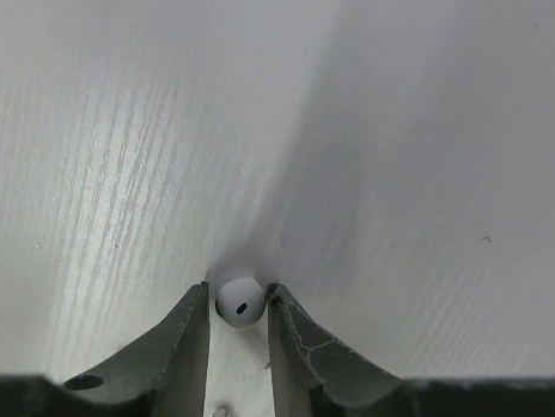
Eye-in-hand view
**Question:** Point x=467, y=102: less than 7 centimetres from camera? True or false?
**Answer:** false

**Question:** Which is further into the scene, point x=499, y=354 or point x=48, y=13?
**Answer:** point x=499, y=354

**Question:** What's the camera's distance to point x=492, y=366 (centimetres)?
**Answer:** 15.5 centimetres

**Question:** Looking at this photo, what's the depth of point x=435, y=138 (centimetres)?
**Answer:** 13.8 centimetres

